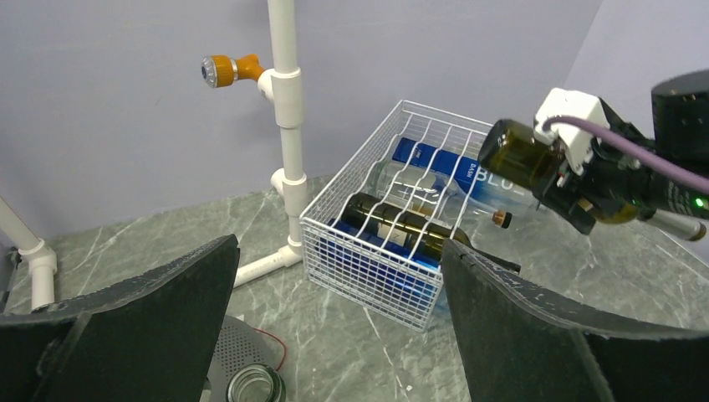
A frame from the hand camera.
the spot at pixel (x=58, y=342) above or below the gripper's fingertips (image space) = Below
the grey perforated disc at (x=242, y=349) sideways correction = Left by 12.8 cm
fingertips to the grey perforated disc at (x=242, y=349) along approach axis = 5.5 cm
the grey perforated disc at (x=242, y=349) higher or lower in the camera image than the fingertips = Lower
